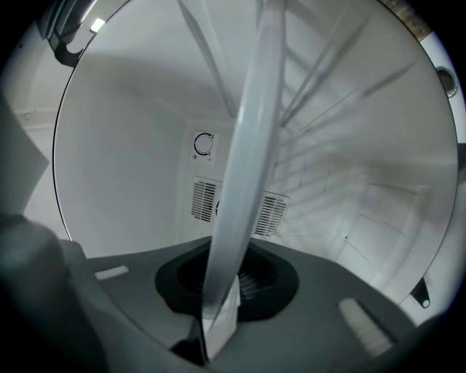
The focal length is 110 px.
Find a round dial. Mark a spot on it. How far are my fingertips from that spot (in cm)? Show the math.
Where the fingertips would meet: at (225, 236), depth ≈ 10.7 cm
Round dial: at (204, 144), depth ≈ 21.1 cm
Forward = object depth - fingertip depth = 21.1 - 10.7 = 10.4 cm
Right of the fingertips ≈ -4.9 cm
Down from the fingertips ≈ -13.3 cm
Total distance = √(forward² + right² + down²) = √(10.4² + (-4.9)² + (-13.3)²) = 17.6 cm
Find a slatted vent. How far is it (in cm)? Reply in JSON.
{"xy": [204, 199], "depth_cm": 22.9}
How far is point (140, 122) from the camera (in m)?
0.107
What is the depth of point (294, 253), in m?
0.065
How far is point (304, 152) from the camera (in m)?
0.185
